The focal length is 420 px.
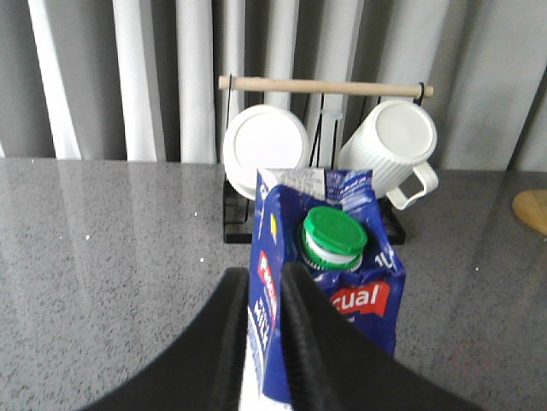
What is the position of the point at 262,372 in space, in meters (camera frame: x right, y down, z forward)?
(-0.005, 0.093, 0.214)

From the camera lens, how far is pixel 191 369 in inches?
2.65

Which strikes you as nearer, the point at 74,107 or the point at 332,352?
the point at 332,352

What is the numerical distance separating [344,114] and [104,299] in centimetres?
44.1

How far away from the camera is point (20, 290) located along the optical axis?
1.351ft

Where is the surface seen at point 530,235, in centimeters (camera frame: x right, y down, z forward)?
(33.9, 6.1, 56.0)

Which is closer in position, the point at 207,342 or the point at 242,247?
the point at 207,342

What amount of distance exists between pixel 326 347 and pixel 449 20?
2.227 ft

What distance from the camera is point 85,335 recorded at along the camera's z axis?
37.0cm

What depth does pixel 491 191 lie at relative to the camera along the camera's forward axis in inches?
26.01

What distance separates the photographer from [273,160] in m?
0.42

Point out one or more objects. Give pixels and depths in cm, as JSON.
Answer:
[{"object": "milk", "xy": [329, 282], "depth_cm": 18.6}]

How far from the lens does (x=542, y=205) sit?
0.61 metres

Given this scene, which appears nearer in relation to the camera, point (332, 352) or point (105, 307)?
point (332, 352)

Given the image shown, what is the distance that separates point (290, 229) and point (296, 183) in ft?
0.10

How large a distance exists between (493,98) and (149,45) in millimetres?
526

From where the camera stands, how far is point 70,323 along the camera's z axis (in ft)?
1.25

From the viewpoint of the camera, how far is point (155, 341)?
369mm
